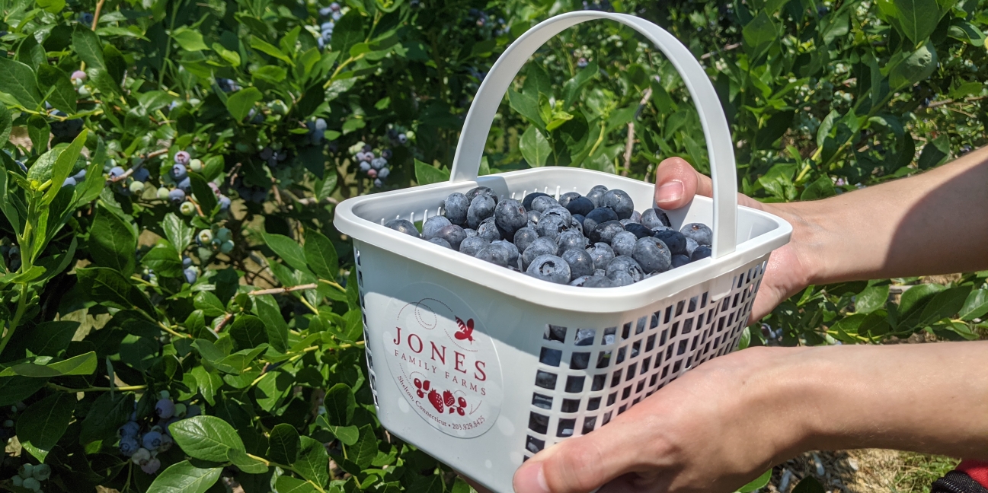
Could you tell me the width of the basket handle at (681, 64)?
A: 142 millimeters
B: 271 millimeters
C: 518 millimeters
A
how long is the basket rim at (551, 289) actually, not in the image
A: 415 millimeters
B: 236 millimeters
B
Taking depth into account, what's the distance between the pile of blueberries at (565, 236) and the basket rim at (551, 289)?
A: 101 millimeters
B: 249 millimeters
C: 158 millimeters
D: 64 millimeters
A
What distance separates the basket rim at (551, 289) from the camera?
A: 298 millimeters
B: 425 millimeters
B
